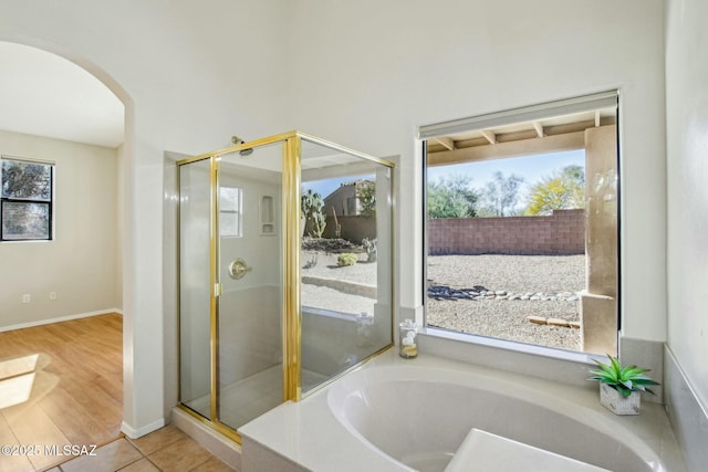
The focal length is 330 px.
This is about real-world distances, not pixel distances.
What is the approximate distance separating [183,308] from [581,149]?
103 inches

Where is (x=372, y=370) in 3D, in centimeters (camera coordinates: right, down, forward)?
(11, 80, 197)

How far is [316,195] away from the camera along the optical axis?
1939 mm

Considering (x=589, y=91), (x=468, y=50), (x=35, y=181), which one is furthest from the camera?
(x=35, y=181)

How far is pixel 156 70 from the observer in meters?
2.09

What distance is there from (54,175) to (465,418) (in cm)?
593

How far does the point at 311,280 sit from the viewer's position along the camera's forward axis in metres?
1.91

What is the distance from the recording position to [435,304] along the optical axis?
7.63 feet

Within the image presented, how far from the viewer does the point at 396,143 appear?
2291mm

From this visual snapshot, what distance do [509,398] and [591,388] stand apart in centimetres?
42

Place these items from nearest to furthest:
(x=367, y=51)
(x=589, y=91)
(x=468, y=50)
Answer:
1. (x=589, y=91)
2. (x=468, y=50)
3. (x=367, y=51)

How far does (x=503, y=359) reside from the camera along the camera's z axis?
192cm

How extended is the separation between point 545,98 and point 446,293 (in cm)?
130

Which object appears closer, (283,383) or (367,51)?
(283,383)

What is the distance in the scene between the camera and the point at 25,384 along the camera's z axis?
278cm

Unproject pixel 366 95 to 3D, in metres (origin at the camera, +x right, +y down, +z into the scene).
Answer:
(0.09, -1.02, 2.43)

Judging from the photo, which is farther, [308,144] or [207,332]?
[207,332]

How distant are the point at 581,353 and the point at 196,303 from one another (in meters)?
2.34

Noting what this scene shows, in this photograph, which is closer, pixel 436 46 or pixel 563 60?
pixel 563 60

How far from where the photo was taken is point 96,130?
4.46 m

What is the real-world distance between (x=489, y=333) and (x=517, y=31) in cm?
179

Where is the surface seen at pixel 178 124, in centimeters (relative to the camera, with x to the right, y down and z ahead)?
(-115, -74, 219)

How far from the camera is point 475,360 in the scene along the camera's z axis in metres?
2.01
